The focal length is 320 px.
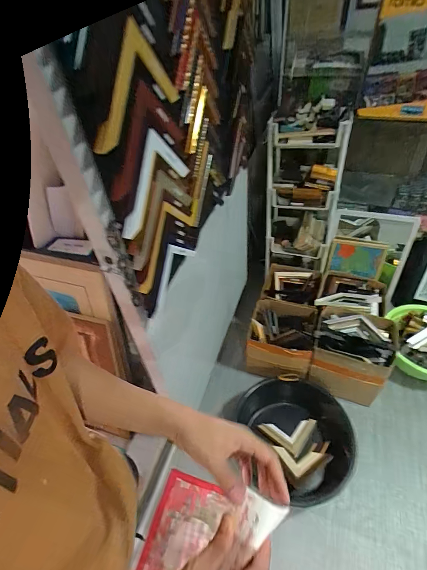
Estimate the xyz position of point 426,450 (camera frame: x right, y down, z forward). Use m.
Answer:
(0.893, 0.693, 1.319)

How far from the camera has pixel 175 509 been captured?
1.23m

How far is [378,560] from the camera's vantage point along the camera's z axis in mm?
1079

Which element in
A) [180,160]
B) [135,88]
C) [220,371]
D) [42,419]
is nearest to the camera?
[42,419]

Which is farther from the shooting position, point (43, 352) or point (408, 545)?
point (408, 545)

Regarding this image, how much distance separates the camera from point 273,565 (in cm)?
103.5

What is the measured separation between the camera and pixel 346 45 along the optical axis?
134.5 centimetres

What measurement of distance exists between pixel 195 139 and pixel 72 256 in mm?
541

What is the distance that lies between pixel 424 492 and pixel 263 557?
1276 mm

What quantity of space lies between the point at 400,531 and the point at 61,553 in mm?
1282

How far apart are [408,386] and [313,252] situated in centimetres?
77.3

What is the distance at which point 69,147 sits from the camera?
485 mm

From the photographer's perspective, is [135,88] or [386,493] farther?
[386,493]

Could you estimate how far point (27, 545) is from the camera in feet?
0.95

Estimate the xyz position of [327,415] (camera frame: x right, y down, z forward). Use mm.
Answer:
(493, 564, 1365)

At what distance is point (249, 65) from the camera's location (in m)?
1.22

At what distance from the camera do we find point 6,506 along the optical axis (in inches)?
10.15

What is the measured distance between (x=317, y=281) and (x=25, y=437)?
4.972 feet

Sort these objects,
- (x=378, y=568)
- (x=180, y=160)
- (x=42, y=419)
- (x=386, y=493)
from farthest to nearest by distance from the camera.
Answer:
(x=386, y=493) > (x=378, y=568) > (x=180, y=160) > (x=42, y=419)

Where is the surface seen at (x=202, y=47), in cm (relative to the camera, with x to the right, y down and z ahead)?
(-2.6, -57.3, 76.0)

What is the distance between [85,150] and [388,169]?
8.111 feet

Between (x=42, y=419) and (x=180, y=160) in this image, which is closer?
(x=42, y=419)

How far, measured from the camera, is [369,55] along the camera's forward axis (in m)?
1.30
